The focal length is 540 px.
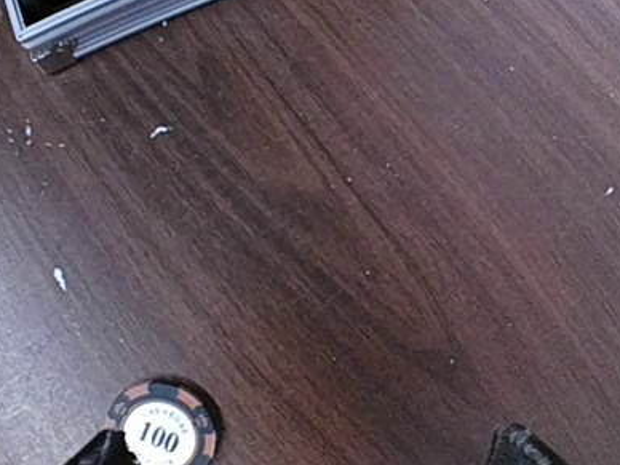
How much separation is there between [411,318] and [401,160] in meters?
0.062

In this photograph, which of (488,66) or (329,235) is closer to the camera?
(329,235)

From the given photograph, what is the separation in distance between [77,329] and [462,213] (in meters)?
0.154

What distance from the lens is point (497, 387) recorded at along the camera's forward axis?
19.9cm

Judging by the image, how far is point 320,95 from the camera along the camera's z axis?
212 mm

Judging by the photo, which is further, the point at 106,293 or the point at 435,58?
the point at 435,58

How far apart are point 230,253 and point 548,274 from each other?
12.8 cm

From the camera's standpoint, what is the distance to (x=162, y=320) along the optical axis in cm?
19.1

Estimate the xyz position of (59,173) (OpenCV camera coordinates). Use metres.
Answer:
(-0.097, -0.021, 0.195)

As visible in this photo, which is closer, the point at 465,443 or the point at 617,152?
the point at 465,443

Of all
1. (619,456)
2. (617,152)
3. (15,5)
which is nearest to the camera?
(15,5)

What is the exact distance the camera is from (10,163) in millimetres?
194

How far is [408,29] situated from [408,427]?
0.164m

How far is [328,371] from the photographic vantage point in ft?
0.637

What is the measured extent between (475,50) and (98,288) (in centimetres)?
18.6

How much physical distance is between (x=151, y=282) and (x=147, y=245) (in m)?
0.014

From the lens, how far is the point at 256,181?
0.203m

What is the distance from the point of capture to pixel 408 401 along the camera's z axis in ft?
0.640

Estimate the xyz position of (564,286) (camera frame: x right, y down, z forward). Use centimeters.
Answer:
(10.6, 2.5, 20.9)

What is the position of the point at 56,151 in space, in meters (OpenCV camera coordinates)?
(-0.100, -0.030, 0.197)

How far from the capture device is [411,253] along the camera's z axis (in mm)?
205

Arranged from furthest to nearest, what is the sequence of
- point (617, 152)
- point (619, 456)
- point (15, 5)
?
point (617, 152), point (619, 456), point (15, 5)

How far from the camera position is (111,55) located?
0.206 metres
